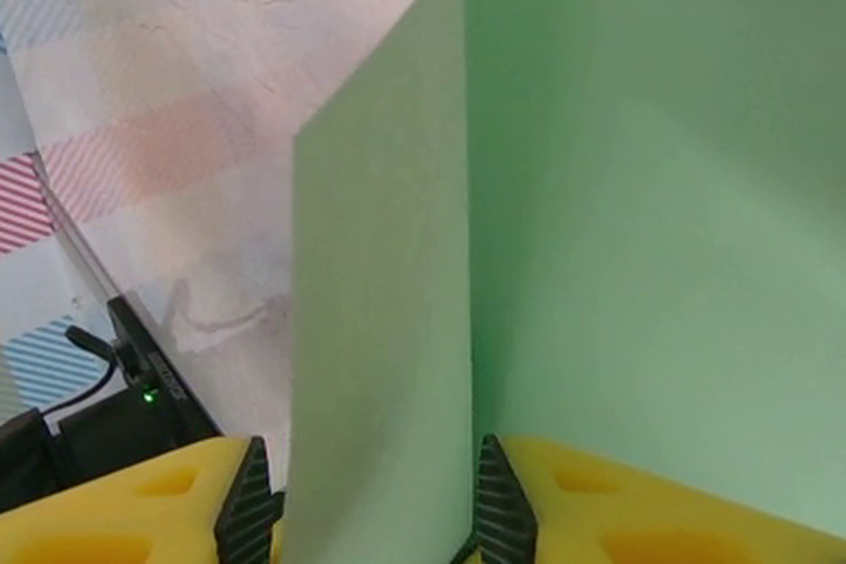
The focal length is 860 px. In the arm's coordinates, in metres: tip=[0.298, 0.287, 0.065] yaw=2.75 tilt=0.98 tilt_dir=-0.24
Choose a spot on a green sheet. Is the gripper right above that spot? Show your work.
Green sheet: pixel (770, 53)
Where the gripper would land: (705, 279)
Offset right in the image: about 0.001 m
Offset up in the image: about 0.036 m
Image right, in the arm's axes = (cos(yaw), sin(yaw)) = (cos(2.75), sin(2.75)) = (-0.924, 0.382)
Image up, in the arm's axes = (-sin(yaw), cos(yaw)) = (-0.382, -0.924)
Move = offset right * image right + offset up * image up = 0.001 * (-0.924, 0.382) + 0.036 * (-0.382, -0.924) = (-0.015, -0.033) m
Target = tip + move = (0.298, 0.287) + (-0.015, -0.033) = (0.283, 0.254) m
Length of the move = sqrt((-0.015)^2 + (-0.033)^2) = 0.036 m
Lined up (within 0.02 m)? 0.036 >= 0.02, so no
